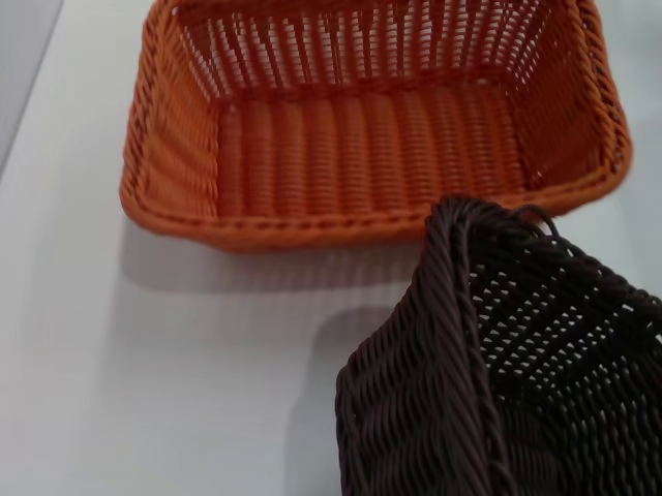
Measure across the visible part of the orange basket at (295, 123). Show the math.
True span ≈ 33.7 cm
Edge pixels: (128, 125), (626, 125)
Span in pixels = 626 - 128 = 498 px
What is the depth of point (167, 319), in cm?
48.2
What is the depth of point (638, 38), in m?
0.580
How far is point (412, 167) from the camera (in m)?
0.523
